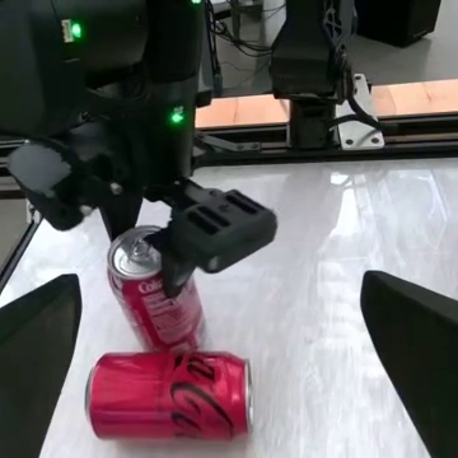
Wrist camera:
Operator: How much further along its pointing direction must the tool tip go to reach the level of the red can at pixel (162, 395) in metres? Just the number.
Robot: 0.140
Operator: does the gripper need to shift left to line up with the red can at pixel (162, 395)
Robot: yes
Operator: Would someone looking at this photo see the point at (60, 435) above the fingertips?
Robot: no
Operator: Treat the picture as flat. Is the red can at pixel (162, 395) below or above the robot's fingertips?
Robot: below
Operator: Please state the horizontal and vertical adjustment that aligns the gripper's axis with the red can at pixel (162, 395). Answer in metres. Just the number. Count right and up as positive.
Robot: [-0.024, -0.160]
